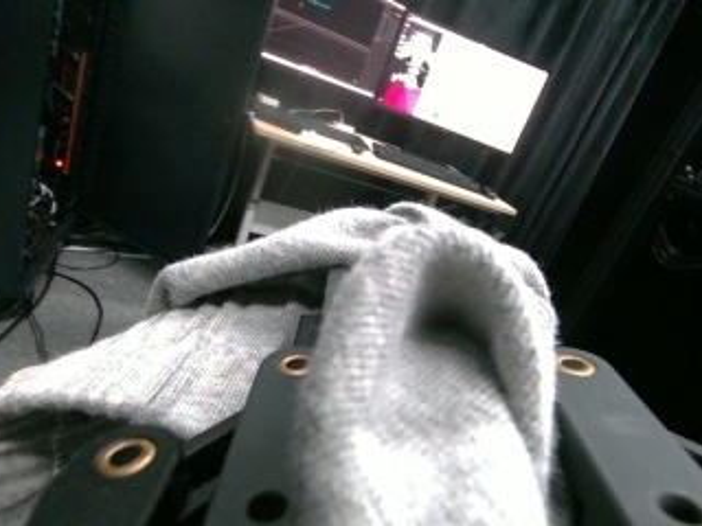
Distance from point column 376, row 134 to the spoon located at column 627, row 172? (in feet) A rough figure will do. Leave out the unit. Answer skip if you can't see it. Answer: skip
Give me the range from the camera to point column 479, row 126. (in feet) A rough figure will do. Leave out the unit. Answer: 6
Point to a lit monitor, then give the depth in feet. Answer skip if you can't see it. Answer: column 444, row 82, 6 ft
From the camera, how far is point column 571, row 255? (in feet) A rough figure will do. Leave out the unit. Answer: 5
